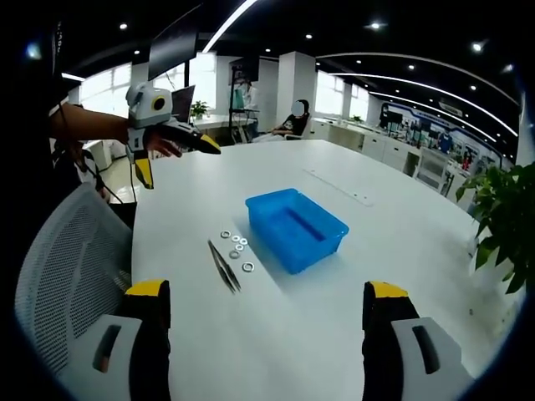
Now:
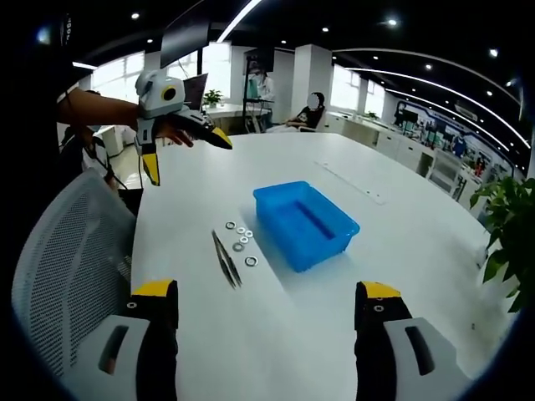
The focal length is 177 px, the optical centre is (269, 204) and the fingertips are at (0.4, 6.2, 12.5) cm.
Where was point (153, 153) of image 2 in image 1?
[145, 158]
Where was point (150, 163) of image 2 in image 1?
[144, 167]
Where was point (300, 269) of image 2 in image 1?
[295, 271]
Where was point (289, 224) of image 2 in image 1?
[281, 230]
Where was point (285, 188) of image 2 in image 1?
[275, 196]
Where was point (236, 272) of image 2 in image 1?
[234, 278]
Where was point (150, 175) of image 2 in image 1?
[144, 179]
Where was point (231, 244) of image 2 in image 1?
[228, 252]
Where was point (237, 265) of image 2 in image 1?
[235, 271]
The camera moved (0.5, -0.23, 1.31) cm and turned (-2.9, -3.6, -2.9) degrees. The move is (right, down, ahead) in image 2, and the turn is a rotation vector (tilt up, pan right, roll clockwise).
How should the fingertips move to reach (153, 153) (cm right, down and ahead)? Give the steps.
Same point in image 1: (145, 158)
Lens distortion: too large to triangulate
Depth ≈ 20.9 cm
Right of the camera ≈ -16.8 cm
Down from the camera ≈ -7.4 cm
From the fingertips = (right, down, depth) − fingertips = (-16.8, -7.4, 20.9) − (0.4, 6.2, 12.5) = (-17.2, -13.6, 8.4) cm
Would the fingertips close on that exact spot? no
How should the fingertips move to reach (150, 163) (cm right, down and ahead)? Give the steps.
Same point in image 1: (144, 167)
Lens distortion: large, but it has little effect on this depth
With the camera's turn undone = (144, 167) rotated by (2.9, 3.6, 2.9) degrees = (161, 153)
Parallax in x = 161 − 150 = 11 px
Pixels from centre = 161 − 269 = -108 px
Depth = (focal length × move right − pixels from centre × move ahead) / parallax = (177 × 0.5 − (-108) × 1.31) / 11 = (88.5 − (-141.48)) / 11 = 229.98 / 11 = 20.9 cm
Right of the camera ≈ -17.0 cm
Down from the camera ≈ -5.9 cm
From the fingertips = (right, down, depth) − fingertips = (-17.0, -5.9, 20.9) − (0.4, 6.2, 12.5) = (-17.4, -12.1, 8.4) cm
Would the fingertips close on that exact spot? no
